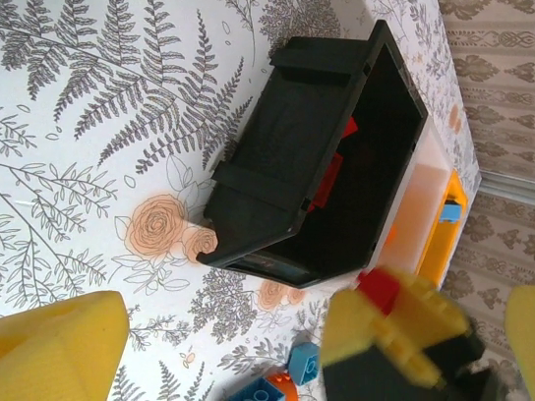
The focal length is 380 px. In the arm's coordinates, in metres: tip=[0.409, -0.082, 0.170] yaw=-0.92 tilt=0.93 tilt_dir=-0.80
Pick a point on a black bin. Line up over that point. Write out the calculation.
Black bin: pixel (275, 141)
Going straight down, the gripper lands at: (55, 174)
Error right in the picture ≈ 0.114 m
Error up in the picture ≈ -0.006 m (measured parallel to the ground, though from here the point appears above the landing spot)
Picture right, in the arm's axes = (cos(yaw), sin(yaw)) = (cos(-0.92), sin(-0.92)) = (0.606, -0.796)
Picture up, in the arm's axes = (-sin(yaw), cos(yaw)) = (0.796, 0.606)
Move = error right × picture right + error up × picture up = 0.114 × (0.606, -0.796) + (-0.006) × (0.796, 0.606) = (0.064, -0.094) m
Target = tip + move = (0.409, -0.082) + (0.064, -0.094) = (0.473, -0.176) m
Length of the move = √(0.064² + (-0.094)²) = 0.114 m
Lined up before moving (within 0.02 m)? 0.114 ≥ 0.02, so no
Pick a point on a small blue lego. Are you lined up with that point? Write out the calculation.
Small blue lego: pixel (303, 357)
Going straight down, the gripper lands at: (55, 174)
Error right in the picture ≈ 0.166 m
Error up in the picture ≈ -0.251 m
Picture right, in the arm's axes = (cos(yaw), sin(yaw)) = (cos(-0.92), sin(-0.92)) = (0.606, -0.796)
Picture up, in the arm's axes = (-sin(yaw), cos(yaw)) = (0.796, 0.606)
Move = error right × picture right + error up × picture up = 0.166 × (0.606, -0.796) + (-0.251) × (0.796, 0.606) = (-0.099, -0.284) m
Target = tip + move = (0.409, -0.082) + (-0.099, -0.284) = (0.310, -0.366) m
Length of the move = √((-0.099)² + (-0.284)²) = 0.301 m
Lined up (within 0.02 m)? 0.301 ≥ 0.02, so no
